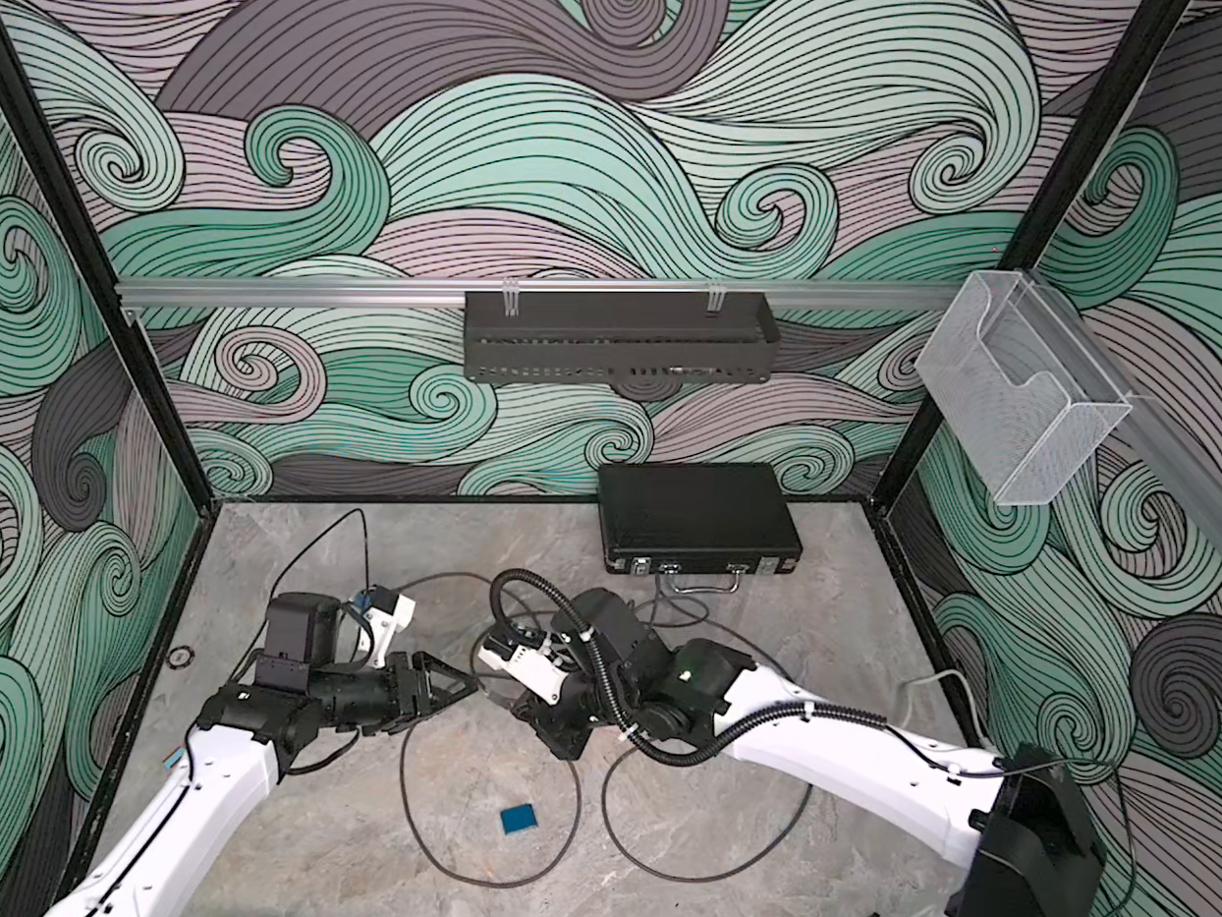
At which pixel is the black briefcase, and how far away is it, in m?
(637, 502), 1.225 m
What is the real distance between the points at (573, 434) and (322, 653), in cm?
66.6
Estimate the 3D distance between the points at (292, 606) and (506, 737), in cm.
42.2
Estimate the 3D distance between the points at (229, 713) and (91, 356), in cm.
64.9
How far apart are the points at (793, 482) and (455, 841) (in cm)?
83.8
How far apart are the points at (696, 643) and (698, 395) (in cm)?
64.2
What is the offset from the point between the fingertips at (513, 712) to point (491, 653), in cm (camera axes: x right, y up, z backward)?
-2.1, 7.6, 8.7
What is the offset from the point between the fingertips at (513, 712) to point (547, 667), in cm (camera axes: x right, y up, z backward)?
3.3, 6.4, 9.7
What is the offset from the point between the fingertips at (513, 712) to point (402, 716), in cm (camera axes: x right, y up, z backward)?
-10.5, 1.9, 11.1
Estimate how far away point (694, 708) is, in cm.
54.4
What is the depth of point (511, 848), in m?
0.855
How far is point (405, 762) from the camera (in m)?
0.934
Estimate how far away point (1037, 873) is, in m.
0.410
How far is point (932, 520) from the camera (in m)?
1.145
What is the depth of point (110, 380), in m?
1.004
